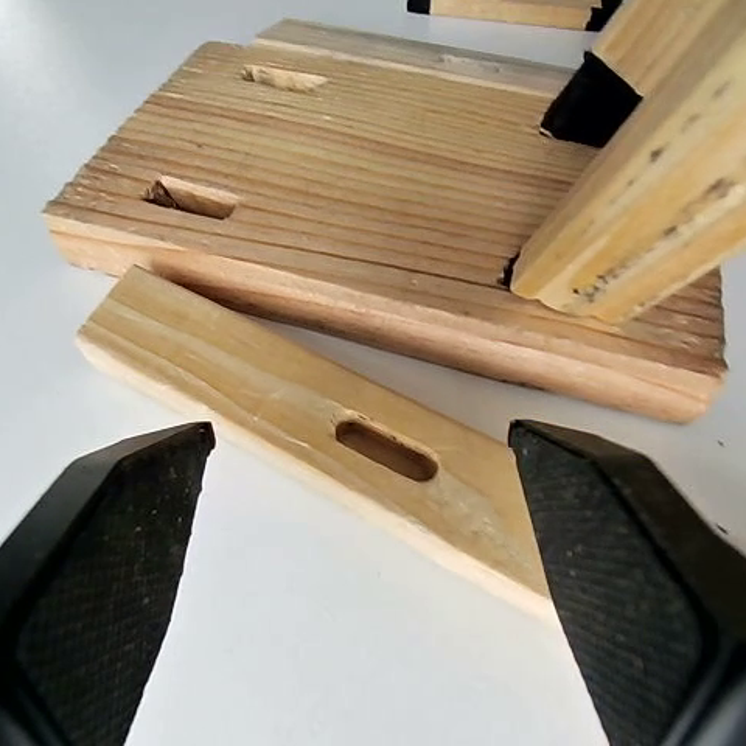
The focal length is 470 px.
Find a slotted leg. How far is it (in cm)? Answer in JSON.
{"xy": [364, 453], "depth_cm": 13.8}
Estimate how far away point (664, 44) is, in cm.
12.8
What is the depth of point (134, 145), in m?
0.197
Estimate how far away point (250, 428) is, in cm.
13.8
